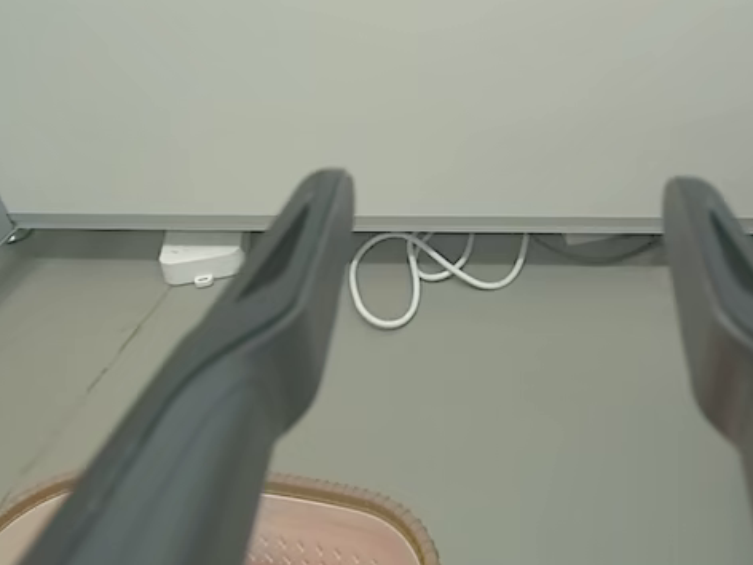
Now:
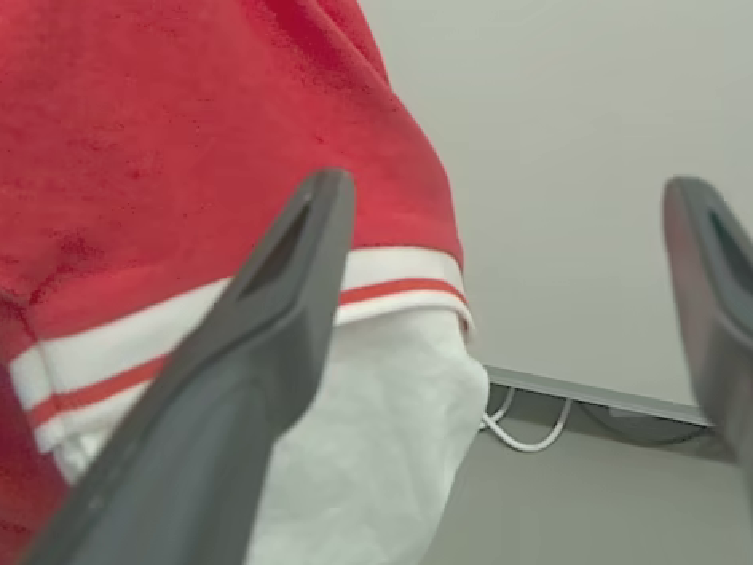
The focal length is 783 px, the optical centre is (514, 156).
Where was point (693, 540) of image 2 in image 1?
[656, 338]
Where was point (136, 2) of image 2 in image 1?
moved
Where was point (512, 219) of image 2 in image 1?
[437, 68]
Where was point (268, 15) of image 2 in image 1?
moved
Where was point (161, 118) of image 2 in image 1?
moved
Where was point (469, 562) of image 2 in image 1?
[452, 393]
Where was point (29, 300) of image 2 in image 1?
moved
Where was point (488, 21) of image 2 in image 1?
out of view
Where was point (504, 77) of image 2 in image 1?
out of view
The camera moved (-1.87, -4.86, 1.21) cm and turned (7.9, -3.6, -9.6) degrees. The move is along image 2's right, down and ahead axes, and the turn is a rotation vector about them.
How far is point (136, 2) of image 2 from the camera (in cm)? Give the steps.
Same point in image 1: it moved, so can't triangulate
Depth by eye ≈ 13.9 cm
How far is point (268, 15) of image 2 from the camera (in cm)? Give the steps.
Same point in image 1: it moved, so can't triangulate
Depth by eye ≈ 16.4 cm
